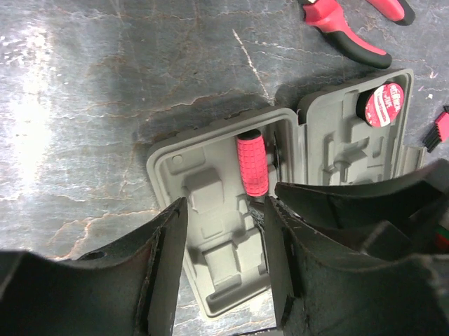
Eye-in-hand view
Counting only the direction the gripper points, the pliers are ahead of the jaw tips by 12.7 cm.
Compared with the jaws, the pliers are off to the right.
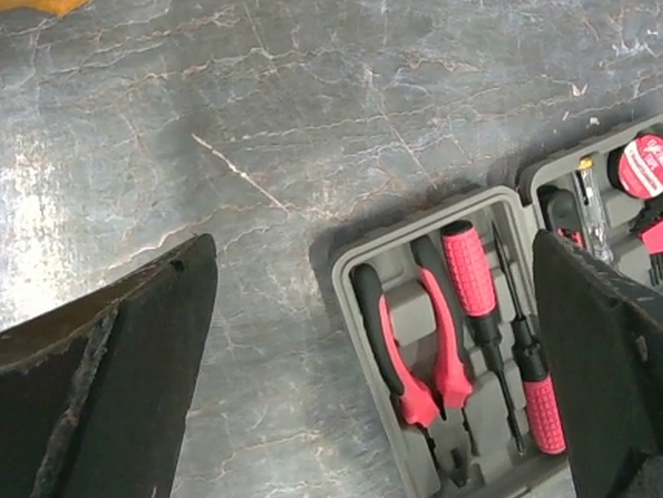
Counting only the direction the gripper points, the fat red-grip screwdriver at x=459, y=240 is ahead of the jaw tips by 11.5 cm.
Compared with the jaws, the fat red-grip screwdriver at x=459, y=240 is off to the right.
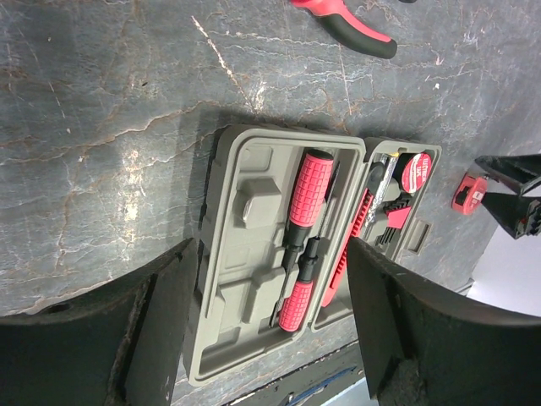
Counting only the direction the gripper points, the red screwdriver handle at x=292, y=315 is ahead of the jaw tips by 3.4 cm.
Compared with the jaws, the case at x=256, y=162 is off to the left.
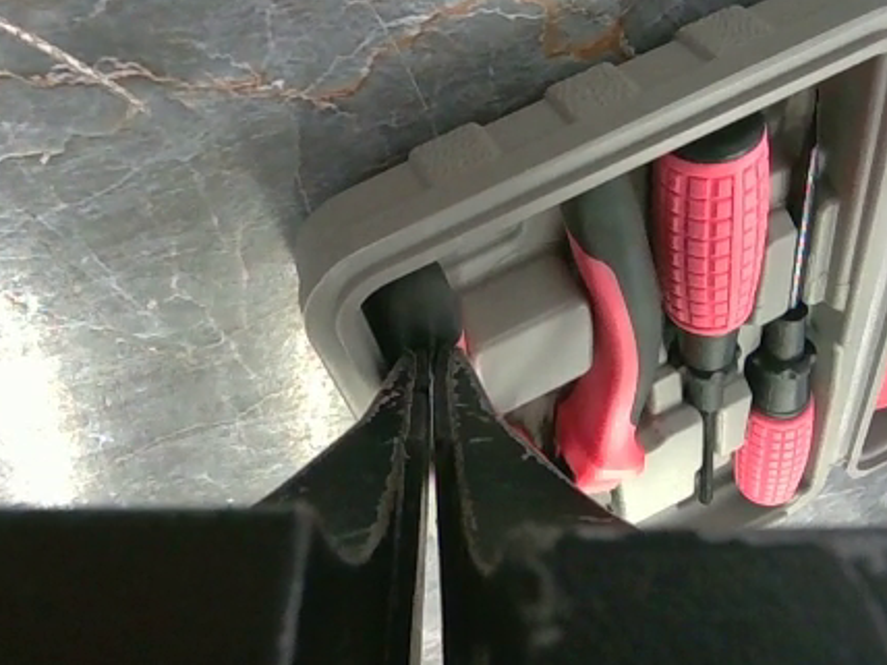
Counting only the direction the gripper points, the fat red-grip screwdriver at x=711, y=185 is ahead of the jaw tips by 2.4 cm.
Compared with the jaws, the fat red-grip screwdriver at x=711, y=185 is off to the right.
